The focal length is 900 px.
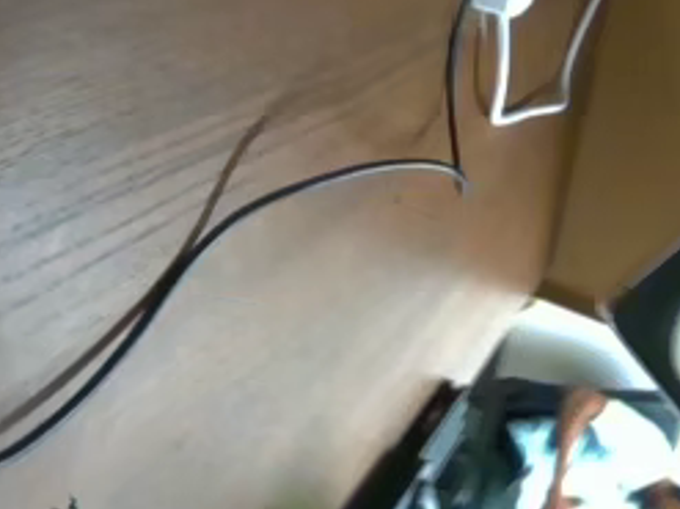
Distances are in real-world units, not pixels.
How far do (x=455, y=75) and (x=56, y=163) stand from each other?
0.328 metres

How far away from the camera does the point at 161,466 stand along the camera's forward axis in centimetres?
39.9

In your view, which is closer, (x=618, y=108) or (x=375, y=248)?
(x=375, y=248)

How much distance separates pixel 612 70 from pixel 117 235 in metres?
0.732

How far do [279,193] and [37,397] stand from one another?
14.3cm

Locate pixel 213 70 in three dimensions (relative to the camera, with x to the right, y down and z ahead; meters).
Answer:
(-0.044, -0.068, 0.346)

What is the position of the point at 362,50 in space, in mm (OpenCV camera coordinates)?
(12, -100, 446)

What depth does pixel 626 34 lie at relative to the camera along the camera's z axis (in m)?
0.908

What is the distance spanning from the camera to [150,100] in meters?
0.321

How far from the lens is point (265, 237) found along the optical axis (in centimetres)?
41.9

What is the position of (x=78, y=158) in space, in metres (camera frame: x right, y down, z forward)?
(-0.078, -0.030, 0.299)

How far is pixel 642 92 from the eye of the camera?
921mm

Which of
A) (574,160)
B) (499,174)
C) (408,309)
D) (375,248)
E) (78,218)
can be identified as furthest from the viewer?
(574,160)

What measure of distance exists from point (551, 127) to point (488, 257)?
15.4 centimetres

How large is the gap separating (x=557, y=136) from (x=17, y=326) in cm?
66.9

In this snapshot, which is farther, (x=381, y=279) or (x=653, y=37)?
(x=653, y=37)

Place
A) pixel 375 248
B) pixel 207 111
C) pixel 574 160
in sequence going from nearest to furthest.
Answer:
pixel 207 111
pixel 375 248
pixel 574 160

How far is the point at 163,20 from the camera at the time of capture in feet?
1.030

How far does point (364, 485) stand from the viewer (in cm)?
65.4

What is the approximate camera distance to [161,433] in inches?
15.41

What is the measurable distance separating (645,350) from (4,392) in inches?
8.01

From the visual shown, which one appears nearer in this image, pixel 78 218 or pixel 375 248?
pixel 78 218

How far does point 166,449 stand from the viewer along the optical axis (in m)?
0.397
